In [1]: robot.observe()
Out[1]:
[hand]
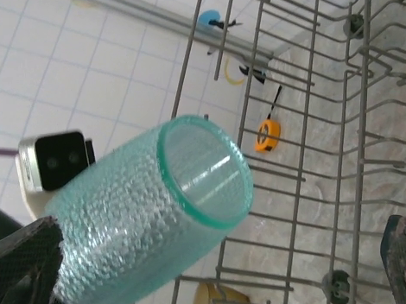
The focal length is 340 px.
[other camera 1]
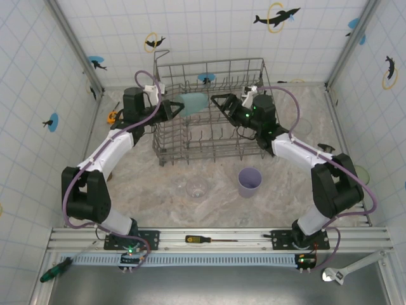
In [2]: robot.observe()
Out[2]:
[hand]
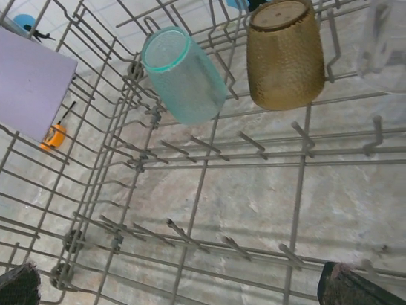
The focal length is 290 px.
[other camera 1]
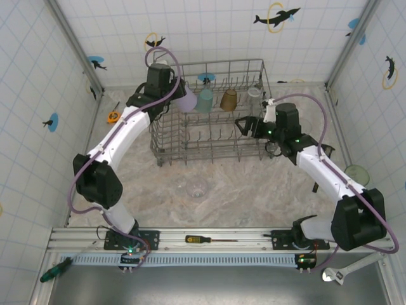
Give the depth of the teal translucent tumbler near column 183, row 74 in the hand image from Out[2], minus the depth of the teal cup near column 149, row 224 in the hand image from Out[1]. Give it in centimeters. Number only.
16.2
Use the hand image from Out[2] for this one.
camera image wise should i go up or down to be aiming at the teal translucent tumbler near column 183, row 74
up
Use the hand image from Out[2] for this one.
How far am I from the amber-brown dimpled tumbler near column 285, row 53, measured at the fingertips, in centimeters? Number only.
21.9
